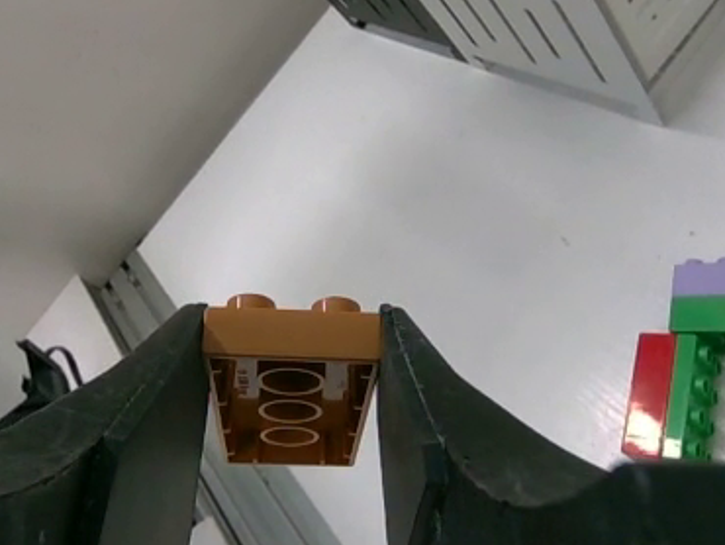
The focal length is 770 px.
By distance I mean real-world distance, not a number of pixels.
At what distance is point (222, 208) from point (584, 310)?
407 mm

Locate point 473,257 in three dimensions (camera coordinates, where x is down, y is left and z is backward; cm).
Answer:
(-1.1, -7.6, -53.7)

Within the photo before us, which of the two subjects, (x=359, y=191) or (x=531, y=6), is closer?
(x=531, y=6)

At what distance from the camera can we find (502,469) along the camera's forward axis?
7.5 cm

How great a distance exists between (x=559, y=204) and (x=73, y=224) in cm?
54.1

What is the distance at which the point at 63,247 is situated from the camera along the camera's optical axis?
2.715 feet

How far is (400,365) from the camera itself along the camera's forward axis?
11.3 cm

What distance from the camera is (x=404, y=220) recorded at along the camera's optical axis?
1.948 feet

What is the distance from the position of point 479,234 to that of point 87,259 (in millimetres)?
495

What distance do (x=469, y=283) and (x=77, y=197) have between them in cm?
48.1

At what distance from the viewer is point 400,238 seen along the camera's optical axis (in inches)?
23.13

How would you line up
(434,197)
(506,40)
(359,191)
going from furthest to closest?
(359,191)
(434,197)
(506,40)

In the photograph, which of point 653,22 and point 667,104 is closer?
point 653,22

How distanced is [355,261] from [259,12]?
0.369m

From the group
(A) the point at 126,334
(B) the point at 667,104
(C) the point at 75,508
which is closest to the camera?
(C) the point at 75,508

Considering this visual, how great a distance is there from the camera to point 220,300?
2.254 ft

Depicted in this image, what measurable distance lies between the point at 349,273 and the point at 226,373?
45.4 cm

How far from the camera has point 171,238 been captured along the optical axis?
78.8 cm

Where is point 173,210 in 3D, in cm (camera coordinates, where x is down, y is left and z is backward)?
(-6.7, 20.4, -81.5)

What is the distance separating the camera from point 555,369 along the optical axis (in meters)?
0.461

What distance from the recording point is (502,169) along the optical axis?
558mm

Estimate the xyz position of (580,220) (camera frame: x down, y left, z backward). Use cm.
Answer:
(-3.4, -13.9, -49.8)

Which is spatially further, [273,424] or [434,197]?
[434,197]
